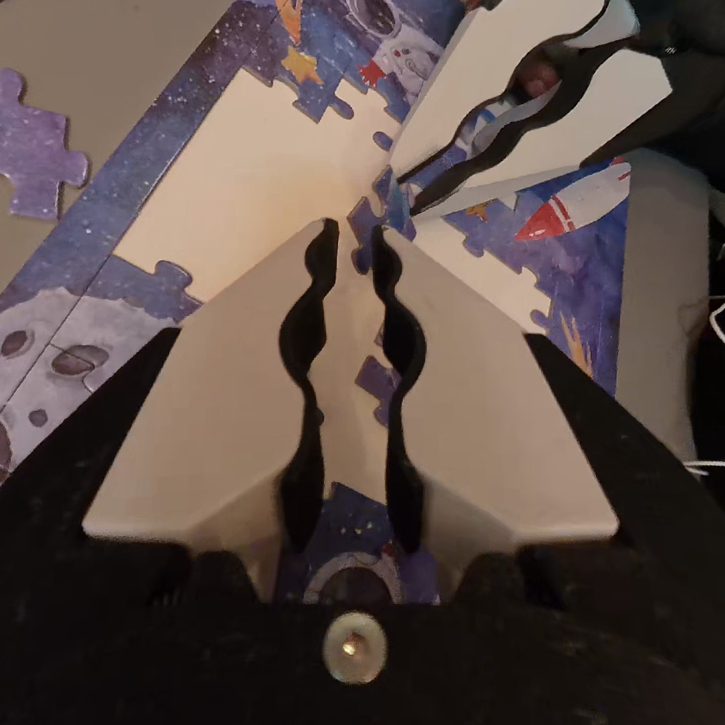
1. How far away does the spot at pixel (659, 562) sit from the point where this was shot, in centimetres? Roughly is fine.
7 centimetres
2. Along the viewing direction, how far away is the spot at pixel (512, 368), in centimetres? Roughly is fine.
9 centimetres
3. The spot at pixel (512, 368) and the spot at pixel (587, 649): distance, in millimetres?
43 millimetres
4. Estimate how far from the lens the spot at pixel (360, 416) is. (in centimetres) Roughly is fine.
17 centimetres
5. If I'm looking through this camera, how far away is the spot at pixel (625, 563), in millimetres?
65 millimetres
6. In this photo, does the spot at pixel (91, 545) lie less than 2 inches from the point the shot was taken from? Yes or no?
no
